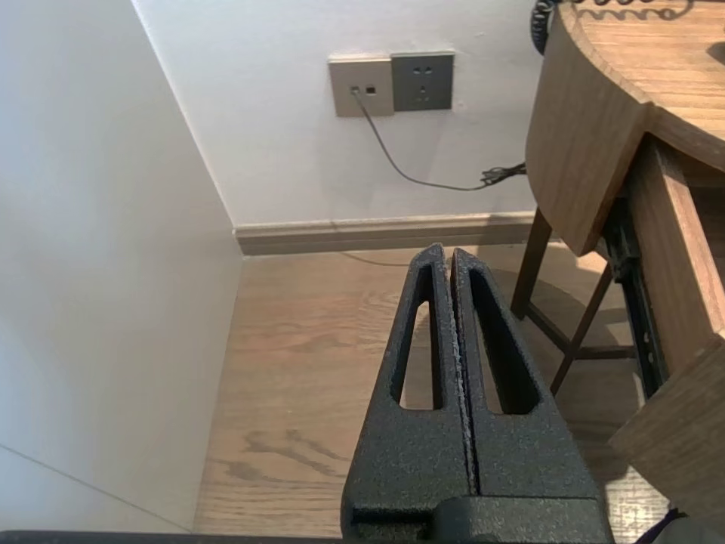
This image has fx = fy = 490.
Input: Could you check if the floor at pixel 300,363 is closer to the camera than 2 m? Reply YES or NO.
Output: YES.
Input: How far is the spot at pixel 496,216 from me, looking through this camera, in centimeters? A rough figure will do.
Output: 88 cm.
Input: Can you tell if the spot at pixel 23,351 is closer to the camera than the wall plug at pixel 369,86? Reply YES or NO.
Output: YES.
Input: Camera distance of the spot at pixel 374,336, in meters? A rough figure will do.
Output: 0.82 m.
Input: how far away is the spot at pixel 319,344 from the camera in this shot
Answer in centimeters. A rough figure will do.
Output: 81 cm.
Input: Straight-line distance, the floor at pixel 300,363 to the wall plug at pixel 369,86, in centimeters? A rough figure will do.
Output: 43 cm.
